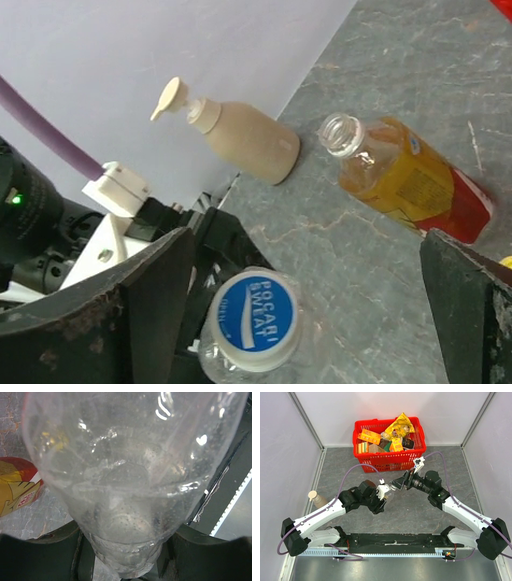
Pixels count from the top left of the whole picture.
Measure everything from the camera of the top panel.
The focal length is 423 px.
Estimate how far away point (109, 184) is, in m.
0.157
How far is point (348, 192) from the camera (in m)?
0.325
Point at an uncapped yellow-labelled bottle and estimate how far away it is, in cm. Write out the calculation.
Pixel: (411, 176)
Endpoints: (378, 211), (427, 144)
Size in the image = √((427 - 378)² + (211 - 144)²) = 83 px
True size ≈ 6.3 cm
Depth = focal length × true size / size in the image = 423 × 6.3 / 83 = 32.1 cm
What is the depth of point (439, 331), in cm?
13.1
